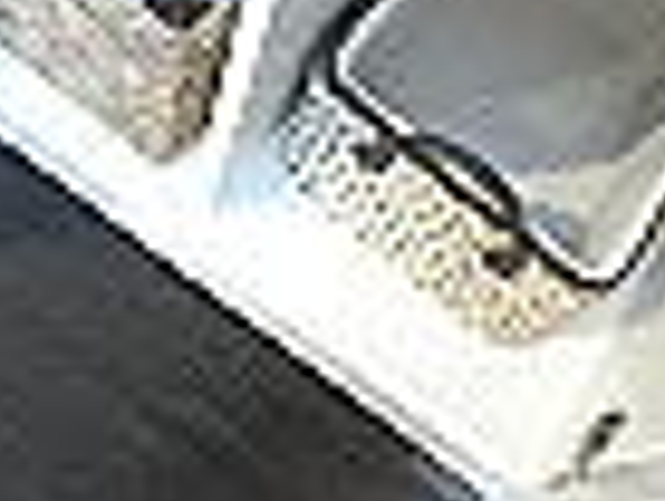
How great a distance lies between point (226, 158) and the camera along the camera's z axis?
2.140 ft

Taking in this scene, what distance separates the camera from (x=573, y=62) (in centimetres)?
77.4

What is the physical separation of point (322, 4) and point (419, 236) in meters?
0.214

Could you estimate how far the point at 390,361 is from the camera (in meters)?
0.757

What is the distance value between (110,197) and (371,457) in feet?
1.121

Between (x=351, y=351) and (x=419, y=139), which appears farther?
(x=351, y=351)

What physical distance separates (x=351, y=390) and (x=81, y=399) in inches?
9.48

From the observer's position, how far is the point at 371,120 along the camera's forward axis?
631 mm

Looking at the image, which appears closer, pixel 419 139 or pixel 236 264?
pixel 419 139

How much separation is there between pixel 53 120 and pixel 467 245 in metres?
0.373

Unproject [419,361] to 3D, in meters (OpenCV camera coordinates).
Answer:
(0.080, 0.102, 0.762)

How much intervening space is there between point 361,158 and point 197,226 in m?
0.172

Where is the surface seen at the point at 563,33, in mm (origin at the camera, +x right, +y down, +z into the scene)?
(217, -203, 781)

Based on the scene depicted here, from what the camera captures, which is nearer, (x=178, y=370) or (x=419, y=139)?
(x=419, y=139)

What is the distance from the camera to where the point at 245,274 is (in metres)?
0.753

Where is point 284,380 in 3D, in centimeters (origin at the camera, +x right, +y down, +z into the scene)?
(-4.5, 12.7, 81.9)

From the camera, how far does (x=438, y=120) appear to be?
72.2 cm

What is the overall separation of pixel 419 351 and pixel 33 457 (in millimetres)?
347

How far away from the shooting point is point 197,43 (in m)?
0.601

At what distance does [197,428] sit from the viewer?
78.7 cm

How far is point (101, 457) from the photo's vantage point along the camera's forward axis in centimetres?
76.1
